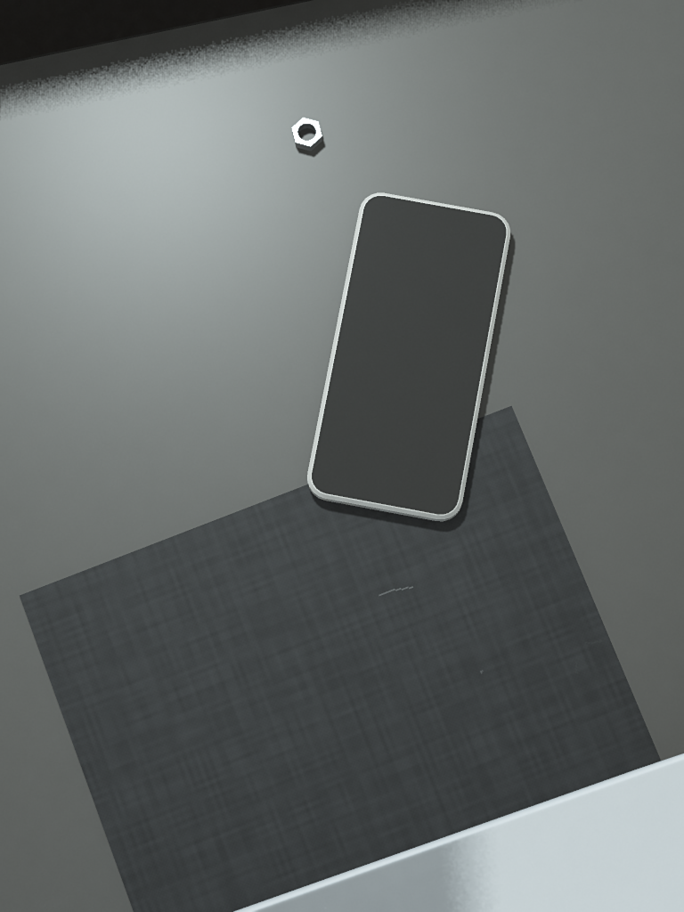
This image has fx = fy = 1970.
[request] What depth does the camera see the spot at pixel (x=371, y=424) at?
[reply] 35.3 inches
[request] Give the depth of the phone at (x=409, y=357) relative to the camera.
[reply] 35.5 inches
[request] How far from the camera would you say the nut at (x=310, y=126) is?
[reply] 36.6 inches
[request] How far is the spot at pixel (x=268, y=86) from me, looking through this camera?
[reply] 37.0 inches
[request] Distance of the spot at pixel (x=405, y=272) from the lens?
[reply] 35.8 inches
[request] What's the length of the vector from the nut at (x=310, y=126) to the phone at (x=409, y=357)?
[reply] 4.9 inches
